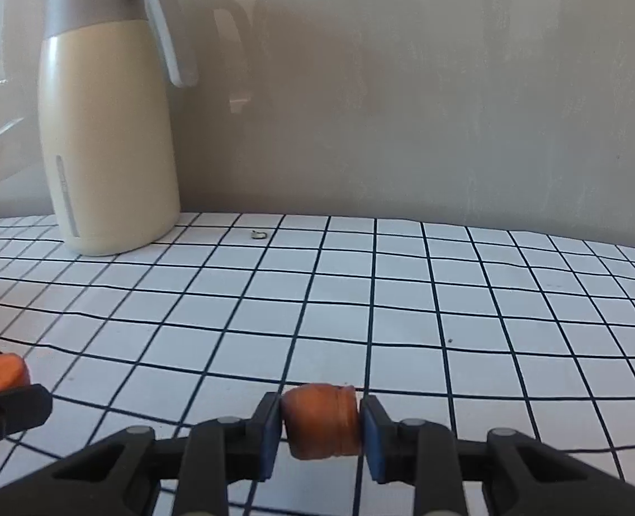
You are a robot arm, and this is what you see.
depth of the spot at pixel column 548, row 301: 11.8in
the spot at pixel column 439, row 131 range from camera: 15.9in
depth of the spot at pixel column 595, row 221: 16.1in
depth of the spot at pixel column 316, row 392: 5.1in
the spot at pixel column 520, row 78 to the spot at pixel column 548, row 301 dist: 9.0in
viewer distance to the spot at pixel column 625, row 194: 15.2in
the spot at pixel column 439, row 131–the spot at pixel column 595, row 221 distance: 8.5in
